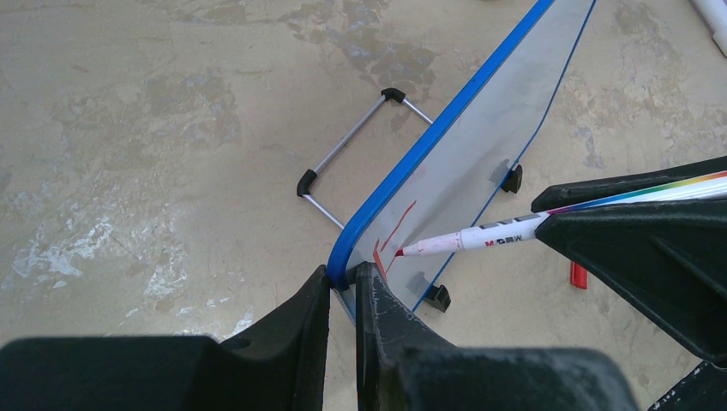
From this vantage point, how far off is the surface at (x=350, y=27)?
about 39.2 centimeters
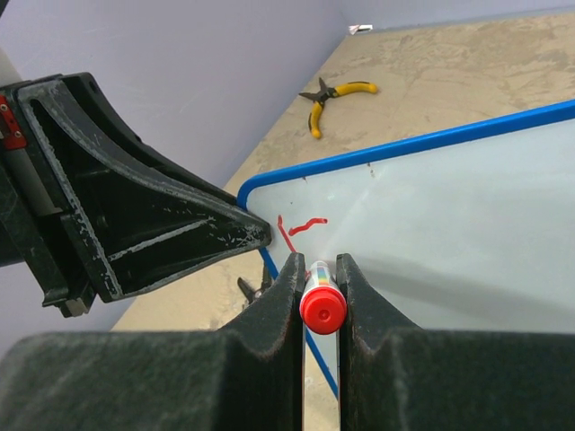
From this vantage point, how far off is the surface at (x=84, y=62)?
about 50.7 centimeters
